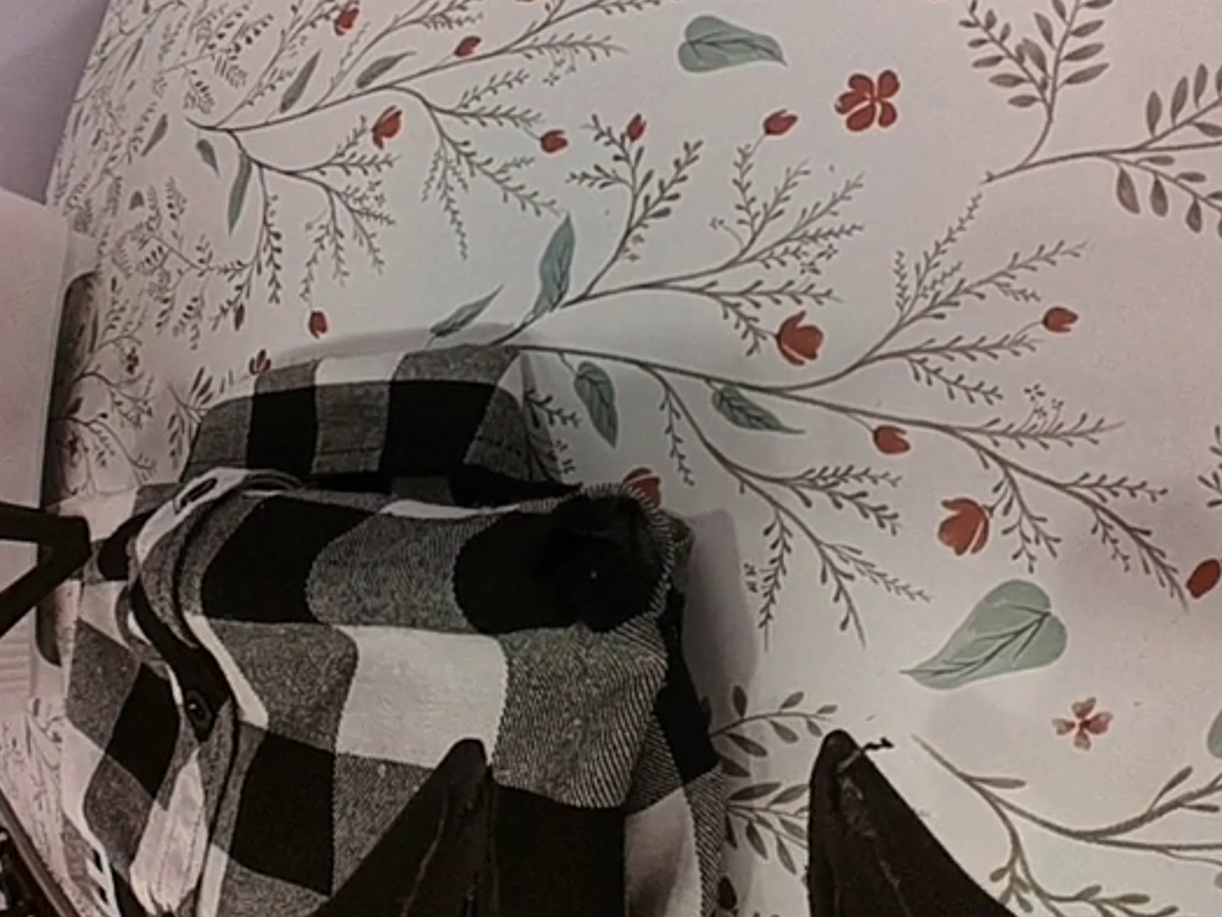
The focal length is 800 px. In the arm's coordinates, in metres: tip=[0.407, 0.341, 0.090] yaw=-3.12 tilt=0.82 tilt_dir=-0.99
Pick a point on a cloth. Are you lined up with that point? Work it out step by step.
Cloth: pixel (364, 589)
Going straight down, the gripper lands at: (833, 672)
Gap right in the picture: about -0.083 m
Gap up in the picture: about 0.020 m
Picture right, in the arm's axes = (cos(yaw), sin(yaw)) = (cos(-3.12), sin(-3.12)) = (-1.000, -0.022)
Picture up, in the arm's axes = (-sin(yaw), cos(yaw)) = (0.022, -1.000)
Move = gap right * picture right + gap up * picture up = -0.083 * (-1.000, -0.022) + 0.020 * (0.022, -1.000) = (0.083, -0.018) m
Goal = tip + move = (0.407, 0.341) + (0.083, -0.018) = (0.490, 0.323) m
Distance to move = sqrt(0.083^2 + (-0.018)^2) = 0.085 m
Lined up (within 0.02 m)? 0.085 >= 0.02, so no
